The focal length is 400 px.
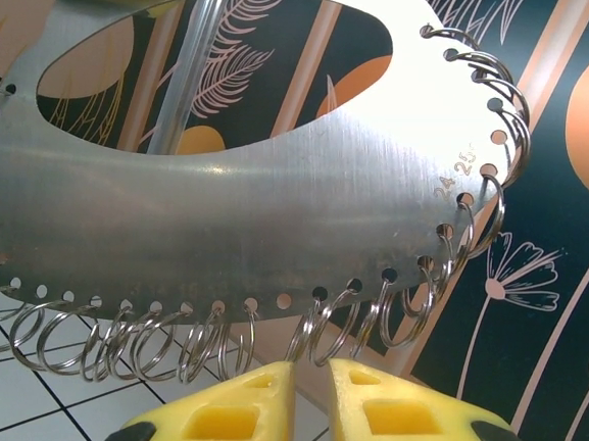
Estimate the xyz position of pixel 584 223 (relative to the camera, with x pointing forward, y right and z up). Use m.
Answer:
(0.479, 0.354, -0.003)

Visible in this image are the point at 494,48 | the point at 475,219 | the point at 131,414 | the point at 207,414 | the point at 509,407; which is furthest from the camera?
the point at 494,48

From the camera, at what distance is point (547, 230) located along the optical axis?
0.499 meters

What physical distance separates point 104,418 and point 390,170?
1.540ft

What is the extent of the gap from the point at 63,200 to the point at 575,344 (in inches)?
22.20

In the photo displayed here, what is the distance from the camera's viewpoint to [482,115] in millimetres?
102

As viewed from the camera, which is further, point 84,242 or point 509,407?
point 509,407

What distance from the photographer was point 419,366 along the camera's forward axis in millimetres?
568

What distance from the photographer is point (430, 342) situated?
563mm

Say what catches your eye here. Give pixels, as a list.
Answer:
- keyring [490, 225]

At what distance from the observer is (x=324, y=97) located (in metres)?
0.680

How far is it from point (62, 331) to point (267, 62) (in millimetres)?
552

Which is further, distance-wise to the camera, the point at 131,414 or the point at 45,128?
the point at 131,414

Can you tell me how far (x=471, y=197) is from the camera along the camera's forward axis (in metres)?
0.098

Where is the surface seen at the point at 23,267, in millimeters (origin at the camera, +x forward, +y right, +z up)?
(120, -80, -14)

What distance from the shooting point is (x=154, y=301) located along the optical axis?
0.113 meters

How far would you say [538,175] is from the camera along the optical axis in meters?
0.509

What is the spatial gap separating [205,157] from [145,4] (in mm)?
62
